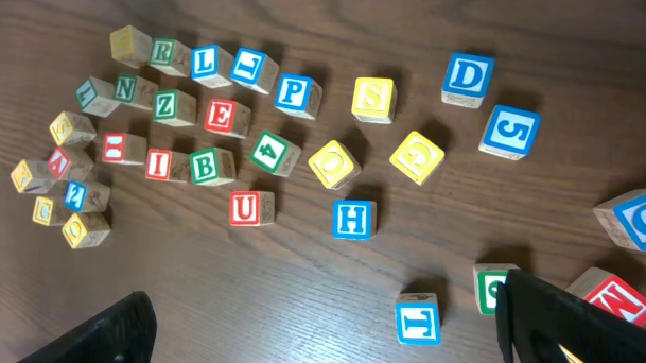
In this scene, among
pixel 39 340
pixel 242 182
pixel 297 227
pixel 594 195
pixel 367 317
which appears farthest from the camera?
pixel 39 340

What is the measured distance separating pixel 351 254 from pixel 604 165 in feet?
0.65

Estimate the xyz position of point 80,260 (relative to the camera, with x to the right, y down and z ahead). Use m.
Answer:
(-0.294, 0.096, 0.407)

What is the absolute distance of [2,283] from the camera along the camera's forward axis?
1.471ft

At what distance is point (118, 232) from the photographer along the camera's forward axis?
390 mm

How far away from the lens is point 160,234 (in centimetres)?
37.0

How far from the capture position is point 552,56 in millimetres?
263

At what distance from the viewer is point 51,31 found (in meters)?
0.45

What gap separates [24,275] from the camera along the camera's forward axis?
0.44m

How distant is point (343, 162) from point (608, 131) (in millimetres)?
192

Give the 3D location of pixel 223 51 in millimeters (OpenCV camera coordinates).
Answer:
(-97, -126, 332)

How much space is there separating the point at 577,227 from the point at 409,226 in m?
0.12

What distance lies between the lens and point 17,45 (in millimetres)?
471

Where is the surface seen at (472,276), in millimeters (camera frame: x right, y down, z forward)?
(117, 74, 271)

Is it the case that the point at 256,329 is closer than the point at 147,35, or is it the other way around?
the point at 256,329

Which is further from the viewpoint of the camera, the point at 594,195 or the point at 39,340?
the point at 39,340

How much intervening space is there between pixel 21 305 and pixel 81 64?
32.1cm

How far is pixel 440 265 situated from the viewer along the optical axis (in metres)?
0.28

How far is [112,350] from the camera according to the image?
0.08 meters

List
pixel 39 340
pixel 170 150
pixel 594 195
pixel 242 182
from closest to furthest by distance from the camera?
pixel 594 195
pixel 242 182
pixel 170 150
pixel 39 340

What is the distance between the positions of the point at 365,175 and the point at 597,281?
6.92 inches

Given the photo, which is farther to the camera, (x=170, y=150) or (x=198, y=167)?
(x=170, y=150)

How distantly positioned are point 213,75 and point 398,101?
17.4 centimetres
